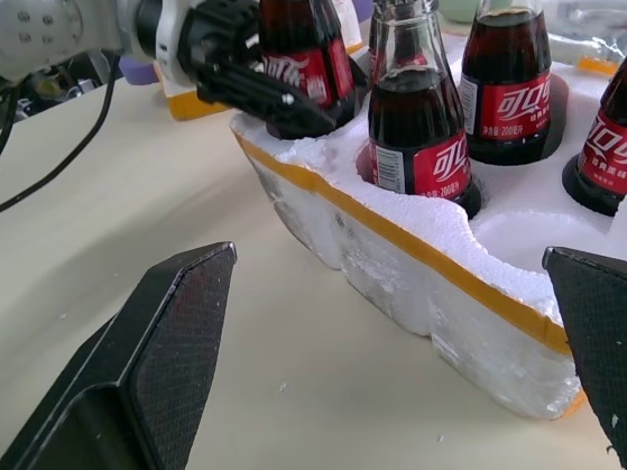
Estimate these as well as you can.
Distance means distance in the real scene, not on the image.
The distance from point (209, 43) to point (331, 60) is 71 millimetres.
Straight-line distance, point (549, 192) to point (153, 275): 232 millimetres.
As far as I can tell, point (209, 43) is 252 millimetres from the camera.
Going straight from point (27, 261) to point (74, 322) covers 112 millimetres.
